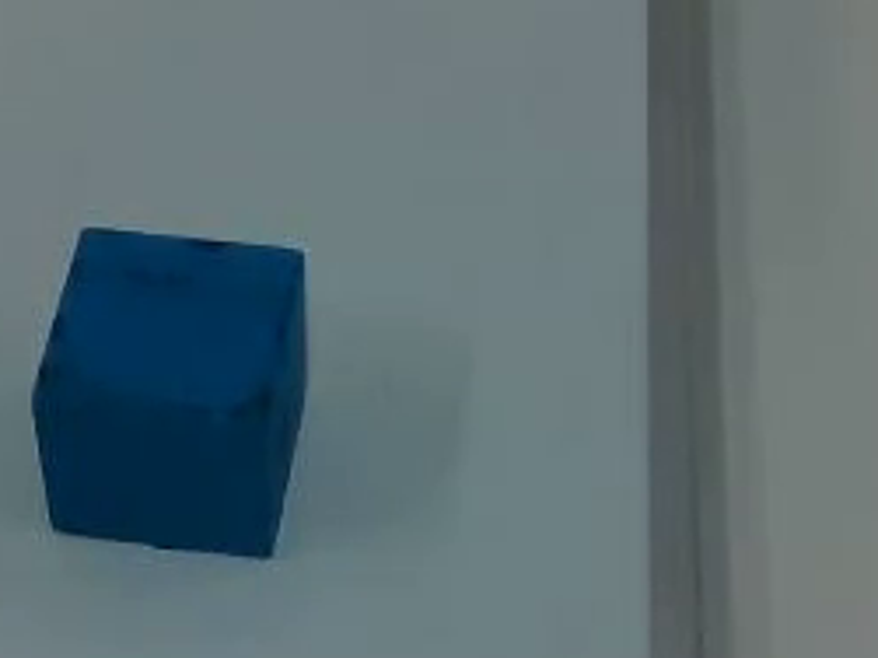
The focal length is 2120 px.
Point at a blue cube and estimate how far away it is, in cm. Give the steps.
Pixel: (173, 372)
Opposite edges: (153, 543), (185, 240)
Size in pixels = sqrt((185 - 153)**2 + (543 - 240)**2) = 305 px
Physical size ~ 6.6 cm
Distance from the camera = focal length * physical size / size in pixels = 2120 * 6.6 / 305 = 45.9 cm
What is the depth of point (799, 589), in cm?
45.7
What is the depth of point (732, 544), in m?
0.465
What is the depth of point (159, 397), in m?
0.426
